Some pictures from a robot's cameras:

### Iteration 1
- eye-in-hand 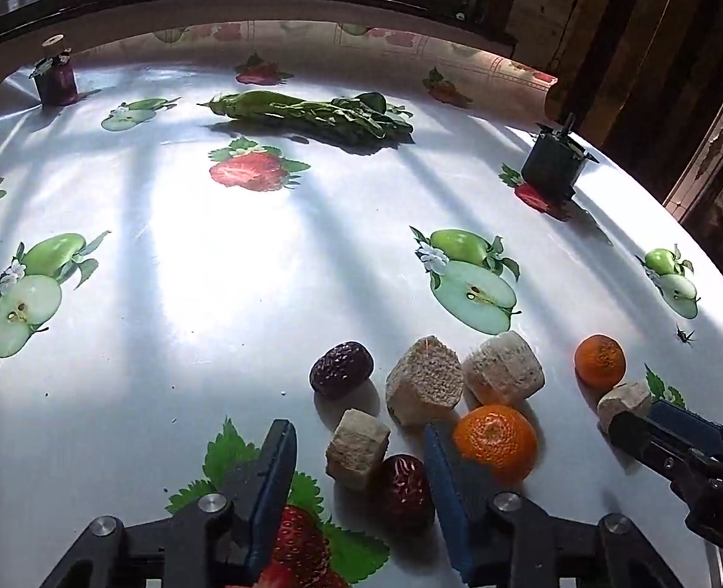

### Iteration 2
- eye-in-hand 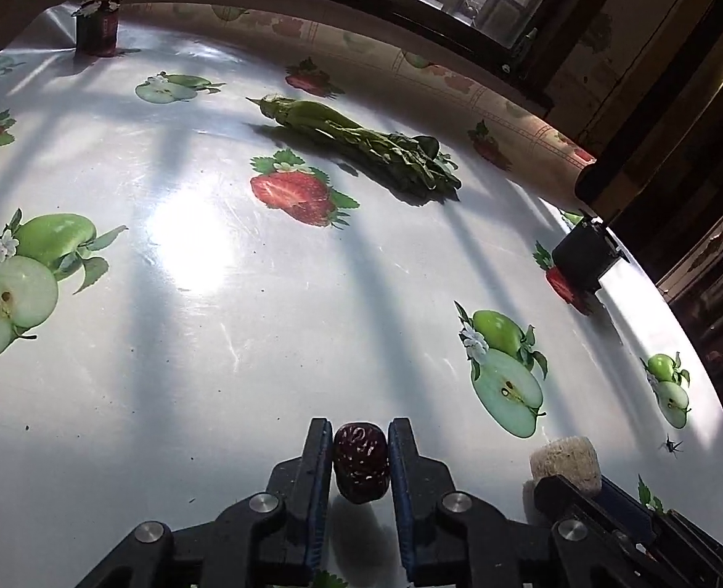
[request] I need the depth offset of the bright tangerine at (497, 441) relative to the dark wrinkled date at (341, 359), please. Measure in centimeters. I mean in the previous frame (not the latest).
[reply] approximately -2.3 cm
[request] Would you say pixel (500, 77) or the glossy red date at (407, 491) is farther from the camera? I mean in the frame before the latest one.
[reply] pixel (500, 77)
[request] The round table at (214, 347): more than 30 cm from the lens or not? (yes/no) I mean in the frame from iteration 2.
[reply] no
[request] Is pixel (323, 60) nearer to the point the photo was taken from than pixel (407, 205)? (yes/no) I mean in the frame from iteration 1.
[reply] no
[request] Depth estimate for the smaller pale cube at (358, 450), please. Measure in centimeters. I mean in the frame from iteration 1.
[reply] approximately 11.6 cm
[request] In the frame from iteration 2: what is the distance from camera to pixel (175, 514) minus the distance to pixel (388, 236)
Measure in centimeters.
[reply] approximately -15.2 cm
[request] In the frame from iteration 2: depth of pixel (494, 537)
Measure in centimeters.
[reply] approximately 5.8 cm
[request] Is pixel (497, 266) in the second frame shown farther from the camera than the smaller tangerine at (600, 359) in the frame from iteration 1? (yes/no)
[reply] yes
